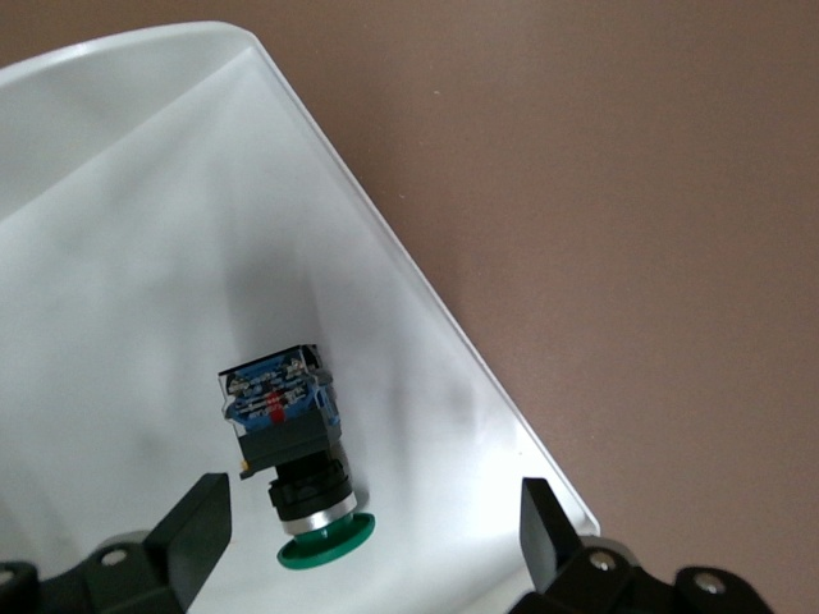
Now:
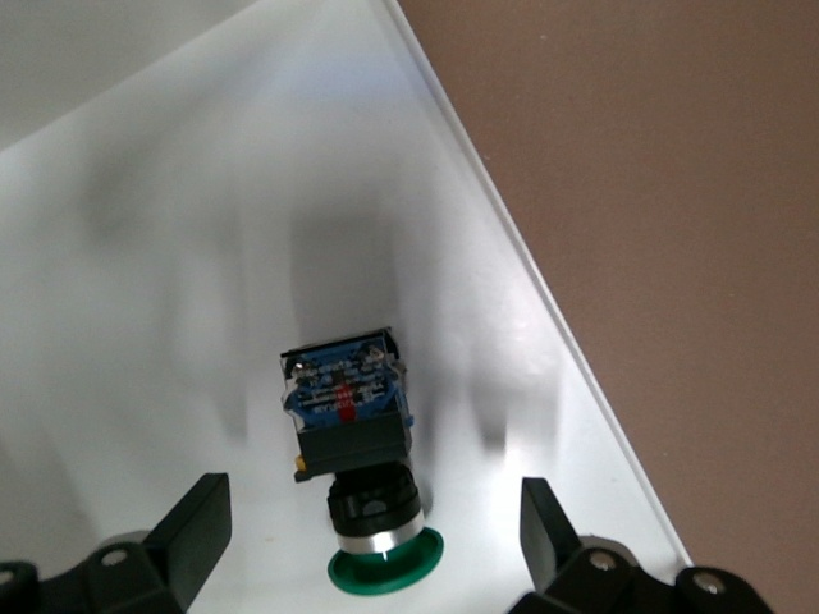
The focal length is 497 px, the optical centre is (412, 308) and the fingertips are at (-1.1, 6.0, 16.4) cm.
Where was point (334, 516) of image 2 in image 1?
[275, 504]
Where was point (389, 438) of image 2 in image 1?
[313, 431]
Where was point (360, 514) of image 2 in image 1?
[295, 499]
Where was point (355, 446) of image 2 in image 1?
[286, 442]
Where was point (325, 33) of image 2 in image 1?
[237, 115]
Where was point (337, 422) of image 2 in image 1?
[269, 424]
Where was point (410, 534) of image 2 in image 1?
[342, 511]
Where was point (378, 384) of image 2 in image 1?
[299, 388]
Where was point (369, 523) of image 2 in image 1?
[304, 506]
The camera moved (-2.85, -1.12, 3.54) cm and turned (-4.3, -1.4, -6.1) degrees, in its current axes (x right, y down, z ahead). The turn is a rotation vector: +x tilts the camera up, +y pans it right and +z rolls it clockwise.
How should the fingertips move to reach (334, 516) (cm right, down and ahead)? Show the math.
In image 1: (275, 504)
Lens distortion: small
Corrected for the turn = (275, 504) rotated by (4.3, 1.4, 6.1) degrees = (274, 447)
Disparity in y = 447 - 516 = -69 px
Pixels from centre = 447 - 308 = 139 px
Depth = (focal length · move down - pixels from centre · move ahead) / disparity = (497 · (-1.12) - 139 · 3.54) / (-69) = (-556.64 - 492.06) / (-69) = -1048.7 / (-69) = 15.2 cm
Right of the camera = (x - centre x) · depth / focal length = (334 - 412) · 15.2 / 497 = -2.4 cm
Down from the camera = (y - centre y) · depth / focal length = (516 - 308) · 15.2 / 497 = 6.4 cm
Offset = (right, down, depth) - fingertips = (-2.4, 6.4, 15.2) - (-1.1, 6.0, 16.4) = (-1.3, 0.4, -1.2) cm
Would closing now pinch that exact spot? yes
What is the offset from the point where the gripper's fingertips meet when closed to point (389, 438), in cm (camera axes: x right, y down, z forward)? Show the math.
In image 1: (313, 431)
Lens distortion: small
Corrected for the turn = (313, 431) rotated by (4.3, 1.4, 6.1) degrees = (317, 381)
Disparity in x = 317 - 389 = -72 px
Pixels from centre = 317 - 412 = -95 px
Depth = (focal length · move right - pixels from centre · move ahead) / disparity = (497 · (-2.85) - (-95) · 3.54) / (-72) = (-1416.45 - (-336.3)) / (-72) = -1080.15 / (-72) = 15.0 cm
Right of the camera = (x - centre x) · depth / focal length = (389 - 412) · 15.0 / 497 = -0.7 cm
Down from the camera = (y - centre y) · depth / focal length = (438 - 308) · 15.0 / 497 = 3.9 cm
Offset = (right, down, depth) - fingertips = (-0.7, 3.9, 15.0) - (-1.1, 6.0, 16.4) = (0.4, -2.1, -1.4) cm
Would closing now pinch that exact spot? no
